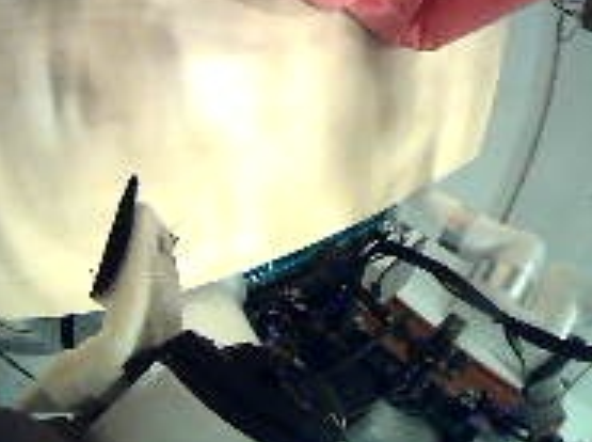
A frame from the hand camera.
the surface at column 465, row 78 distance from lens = 13.7 inches.
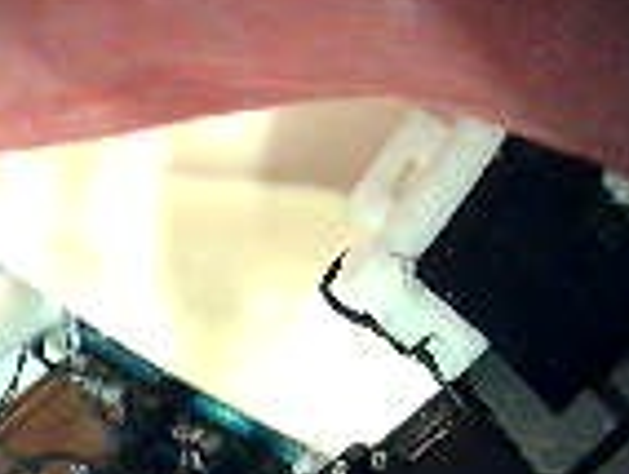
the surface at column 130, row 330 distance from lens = 9.7 inches.
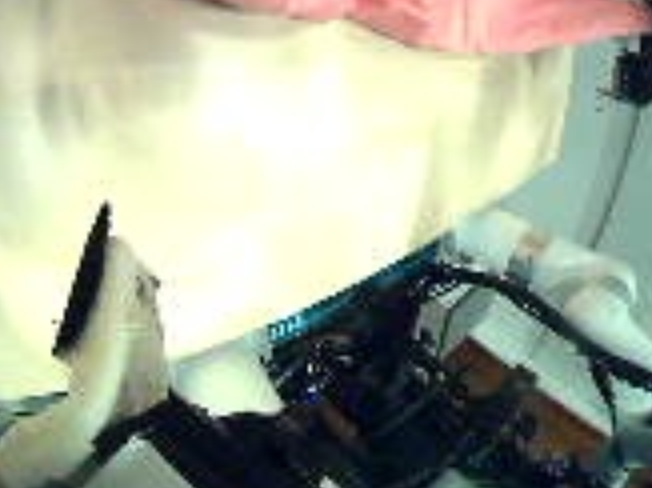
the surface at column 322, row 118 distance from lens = 8.4 inches.
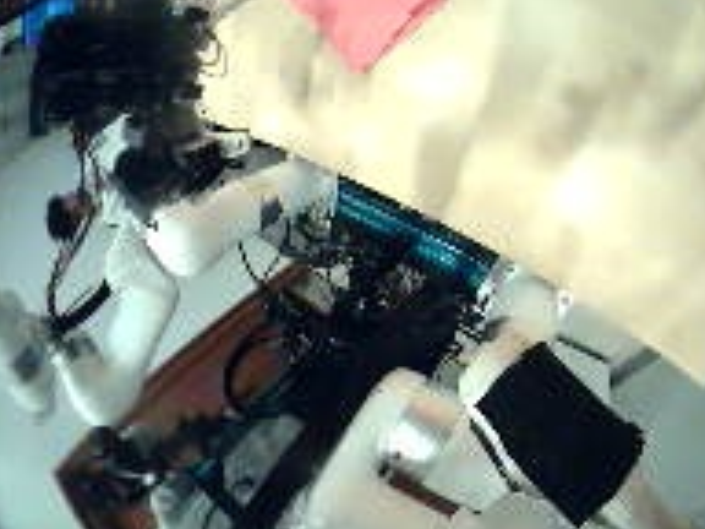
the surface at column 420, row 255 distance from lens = 19.4 inches.
